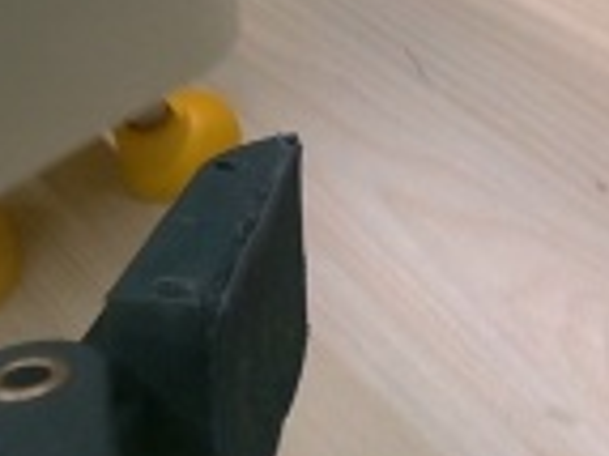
Distance from camera to the spot at (393, 347) minus distance to the spot at (159, 334): what is it? Measure in millimeters.
The gap is 212 millimetres.
Next: the spot at (428, 274) or the bin at pixel (10, 36), which is closer to the camera?
The bin at pixel (10, 36), it seems.
Tell me how far into the scene the spot at (423, 155) sits, measured from the camera. Measure in millimeters.
332 millimetres, roughly.
